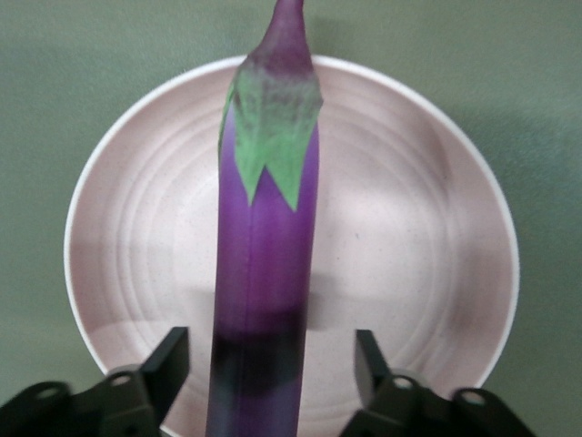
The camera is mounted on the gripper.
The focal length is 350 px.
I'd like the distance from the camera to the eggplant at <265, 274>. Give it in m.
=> The camera depth at the eggplant at <265, 274> is 0.120 meters.
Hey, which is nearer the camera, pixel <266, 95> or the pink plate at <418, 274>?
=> For pixel <266, 95> versus the pink plate at <418, 274>, closer to the camera is pixel <266, 95>.
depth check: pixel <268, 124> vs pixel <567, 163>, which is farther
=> Checking pixel <268, 124> against pixel <567, 163>, the farther from the camera turns out to be pixel <567, 163>.
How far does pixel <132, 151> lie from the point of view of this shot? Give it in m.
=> In this image, the depth of pixel <132, 151> is roughly 0.150 meters.
